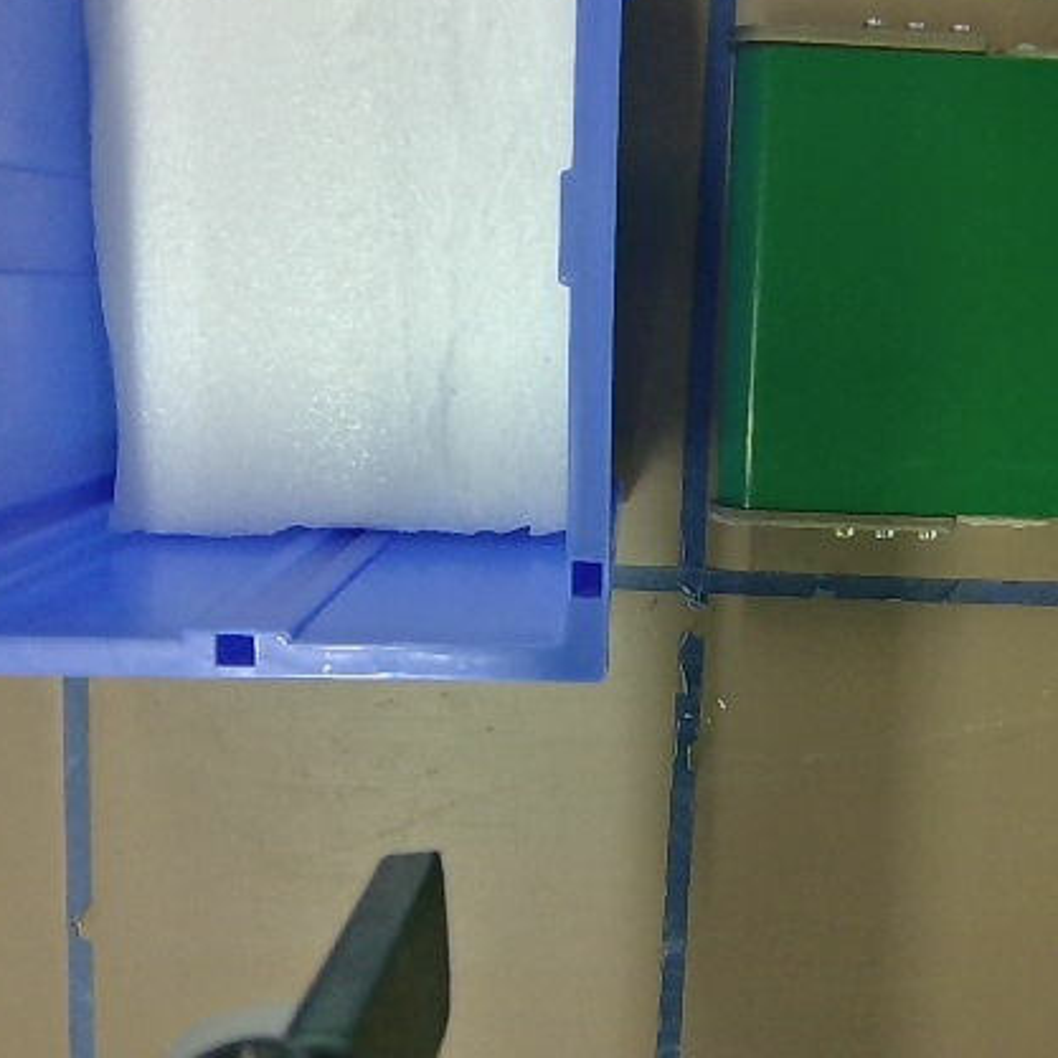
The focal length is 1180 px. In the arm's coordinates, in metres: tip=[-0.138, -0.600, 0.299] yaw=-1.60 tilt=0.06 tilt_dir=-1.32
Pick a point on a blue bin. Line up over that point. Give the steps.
Blue bin: pixel (13, 577)
Going straight down, the gripper lands at: (697, 525)
Gap right in the picture ~ -0.216 m
Gap up in the picture ~ 0.005 m (measured parallel to the ground, though from here the point appears below the landing spot)
Picture right, in the arm's axes = (cos(yaw), sin(yaw)) = (cos(-1.60), sin(-1.60)) = (-0.029, -1.000)
Picture up, in the arm's axes = (-sin(yaw), cos(yaw)) = (1.000, -0.029)
Move = gap right * picture right + gap up * picture up = -0.216 * (-0.029, -1.000) + 0.005 * (1.000, -0.029) = (0.011, 0.216) m
New position = tip + move = (-0.138, -0.600) + (0.011, 0.216) = (-0.127, -0.384) m
Length of the move = sqrt(0.011**2 + 0.216**2) = 0.216 m
Lined up to begin with (within 0.02 m)? 0.216 >= 0.02, so no
